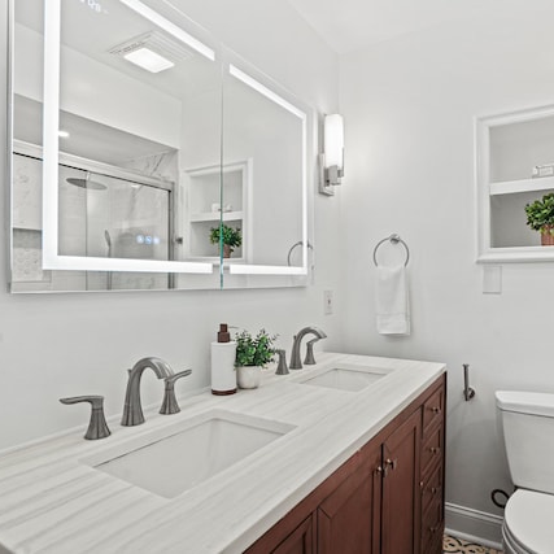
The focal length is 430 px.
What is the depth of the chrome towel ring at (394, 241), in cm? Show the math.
Edges: (372, 250), (409, 250)
Real span ≈ 18.9 cm
Span in the image = 409 − 372 = 37 px
Depth = focal length × real span / span in the image = 430 × 18.9 / 37 = 219.6 cm
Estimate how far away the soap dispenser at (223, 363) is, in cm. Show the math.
Edges: (223, 322), (223, 395)
Real span ≈ 23.3 cm
Span in the image = 395 − 322 = 73 px
Depth = focal length × real span / span in the image = 430 × 23.3 / 73 = 137.2 cm
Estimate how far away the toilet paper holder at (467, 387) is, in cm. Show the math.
Edges: (467, 363), (469, 401)
Real span ≈ 17.7 cm
Span in the image = √((469 − 467)² + (401 − 363)²) = 38 px
Depth = focal length × real span / span in the image = 430 × 17.7 / 38 = 200.3 cm
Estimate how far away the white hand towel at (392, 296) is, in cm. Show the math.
Edges: (390, 267), (393, 335)
Real span ≈ 34.2 cm
Span in the image = √((393 − 390)² + (335 − 267)²) = 68 px
Depth = focal length × real span / span in the image = 430 × 34.2 / 68 = 216.3 cm
